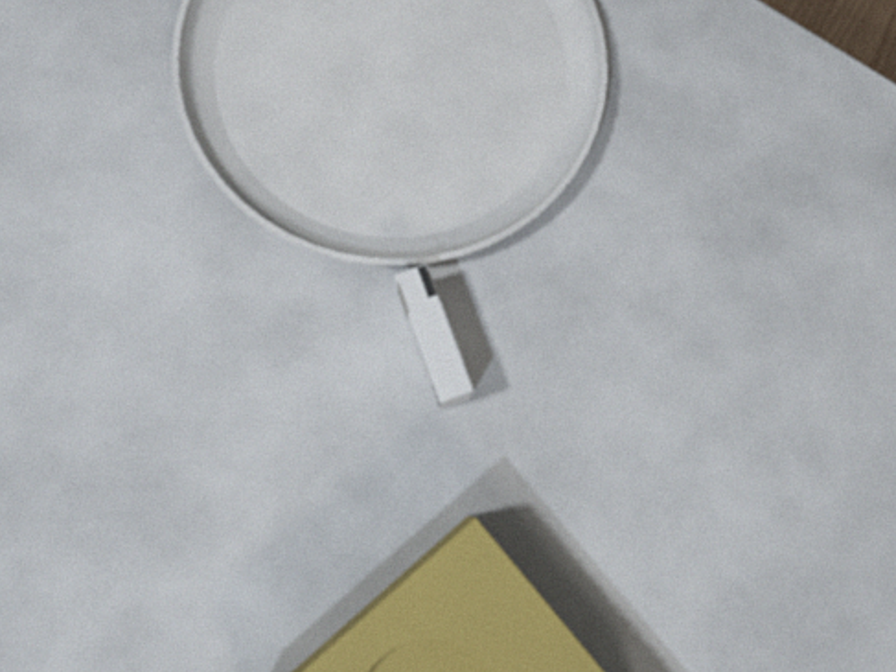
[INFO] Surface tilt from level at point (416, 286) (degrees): 0°
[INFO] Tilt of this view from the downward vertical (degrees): 11°
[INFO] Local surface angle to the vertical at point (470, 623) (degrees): 90°
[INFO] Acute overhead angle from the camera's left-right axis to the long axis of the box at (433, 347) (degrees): 70°
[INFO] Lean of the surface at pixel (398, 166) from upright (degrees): 90°
